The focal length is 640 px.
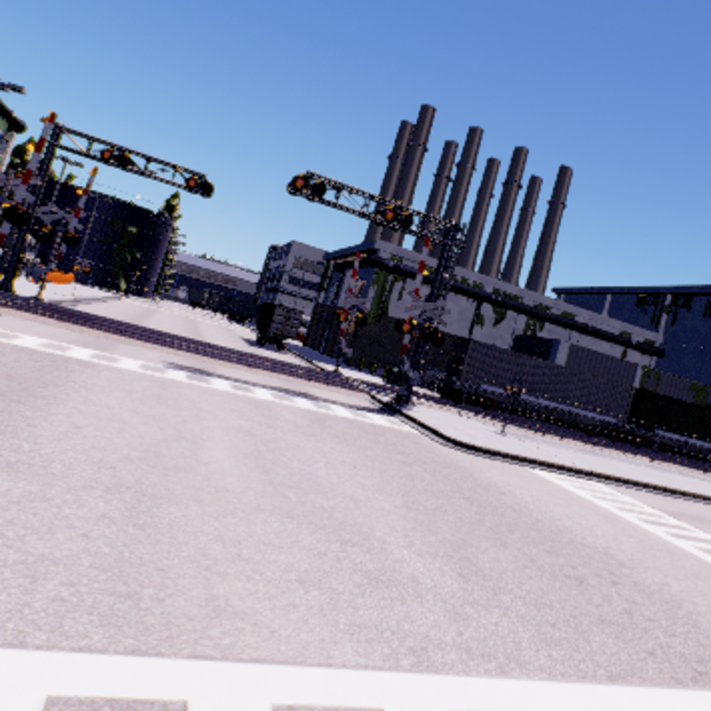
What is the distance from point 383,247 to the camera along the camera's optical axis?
173ft

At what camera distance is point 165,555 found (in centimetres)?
709

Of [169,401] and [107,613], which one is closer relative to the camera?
[107,613]

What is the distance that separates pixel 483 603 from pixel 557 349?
4410 centimetres

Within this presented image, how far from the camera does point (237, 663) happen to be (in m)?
5.31

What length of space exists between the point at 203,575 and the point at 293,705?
220 cm

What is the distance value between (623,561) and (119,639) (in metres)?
9.07

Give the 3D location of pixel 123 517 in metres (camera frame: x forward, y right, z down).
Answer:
(7.92, -2.53, 1.80)

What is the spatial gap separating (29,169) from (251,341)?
32928mm

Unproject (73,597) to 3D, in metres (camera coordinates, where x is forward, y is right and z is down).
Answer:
(5.83, -2.22, 1.95)

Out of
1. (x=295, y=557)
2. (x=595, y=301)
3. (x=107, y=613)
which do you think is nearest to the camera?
(x=107, y=613)

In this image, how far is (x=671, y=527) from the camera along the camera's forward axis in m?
16.1

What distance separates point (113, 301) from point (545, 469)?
5296 centimetres

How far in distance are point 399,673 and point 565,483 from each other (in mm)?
15093

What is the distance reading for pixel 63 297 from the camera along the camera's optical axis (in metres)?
44.3

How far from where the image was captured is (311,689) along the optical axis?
5.15 m

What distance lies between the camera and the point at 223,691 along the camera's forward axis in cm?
490

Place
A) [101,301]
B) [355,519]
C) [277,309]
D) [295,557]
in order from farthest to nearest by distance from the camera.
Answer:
[101,301] > [277,309] > [355,519] > [295,557]

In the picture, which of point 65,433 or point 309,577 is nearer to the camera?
point 309,577

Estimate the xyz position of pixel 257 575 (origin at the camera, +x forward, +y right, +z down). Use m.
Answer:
(7.09, -0.94, 2.26)

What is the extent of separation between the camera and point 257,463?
1216 centimetres

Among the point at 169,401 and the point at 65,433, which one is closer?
the point at 65,433

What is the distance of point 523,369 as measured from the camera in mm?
38150
